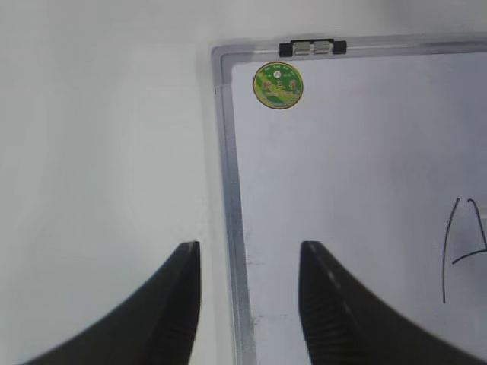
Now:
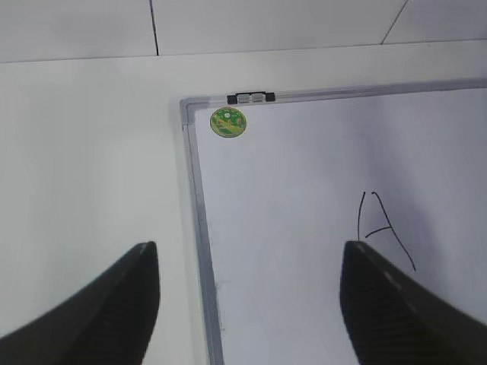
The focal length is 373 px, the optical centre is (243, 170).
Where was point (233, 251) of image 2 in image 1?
[277, 274]
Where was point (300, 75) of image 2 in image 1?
[385, 13]
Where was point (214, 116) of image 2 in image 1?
[258, 75]
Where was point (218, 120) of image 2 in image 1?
[263, 82]
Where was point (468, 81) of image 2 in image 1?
out of view
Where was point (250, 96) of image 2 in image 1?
[312, 45]
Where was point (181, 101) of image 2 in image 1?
[215, 50]
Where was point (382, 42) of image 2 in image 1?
out of view
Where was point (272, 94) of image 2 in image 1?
[343, 43]
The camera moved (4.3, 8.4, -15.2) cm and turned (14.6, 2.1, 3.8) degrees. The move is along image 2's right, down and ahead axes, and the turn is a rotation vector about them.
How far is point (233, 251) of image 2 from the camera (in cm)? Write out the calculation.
In image 1: (277, 274)
Lens distortion: small
Corrected for the turn = (277, 274) rotated by (-14.6, -2.1, -3.8) degrees = (277, 384)
Parallax in y = 384 - 251 = 133 px
Pixels from centre = 384 - 170 = 214 px
Depth = (focal length * move down - pixels from centre * move ahead) / parallax = (373 * 8.4 - 214 * (-15.2)) / 133 = (3133.2 - (-3252.8)) / 133 = 6386 / 133 = 48.0 cm
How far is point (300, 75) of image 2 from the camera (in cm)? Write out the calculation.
In image 1: (385, 13)
Lens distortion: small
Corrected for the turn = (385, 13) rotated by (-14.6, -2.1, -3.8) degrees = (353, 110)
Parallax in x = 353 - 300 = 53 px
Pixels from centre = 353 - 243 = 110 px
Depth = (focal length * move right - pixels from centre * move ahead) / parallax = (373 * 4.3 - 110 * (-15.2)) / 53 = (1603.9 - (-1672)) / 53 = 3275.9 / 53 = 61.8 cm
